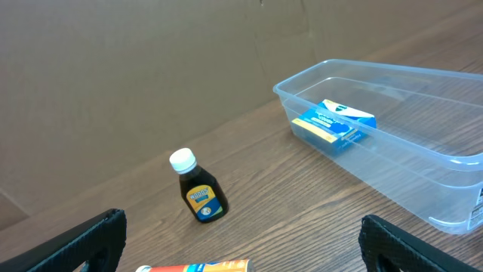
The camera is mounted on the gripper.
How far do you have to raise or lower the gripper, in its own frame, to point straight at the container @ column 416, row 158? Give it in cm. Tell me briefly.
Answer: Go 3.5 centimeters down.
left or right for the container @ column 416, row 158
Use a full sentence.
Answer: Measured against the claw, the container @ column 416, row 158 lies right.
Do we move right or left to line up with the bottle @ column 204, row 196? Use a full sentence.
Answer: Relative to my fingers, the bottle @ column 204, row 196 is on my left.
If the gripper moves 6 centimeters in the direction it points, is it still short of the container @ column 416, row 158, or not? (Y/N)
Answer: Y.
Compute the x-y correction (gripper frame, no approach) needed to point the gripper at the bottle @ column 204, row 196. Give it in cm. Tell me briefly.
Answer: The gripper should go 5.1 centimeters left and 14.3 centimeters down.
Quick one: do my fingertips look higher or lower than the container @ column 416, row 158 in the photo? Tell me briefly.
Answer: The fingertips are lower in the photo.
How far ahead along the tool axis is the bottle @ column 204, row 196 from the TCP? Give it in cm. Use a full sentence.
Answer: Along where the gripper points, the separation between its tips and the bottle @ column 204, row 196 is 18.7 centimeters.
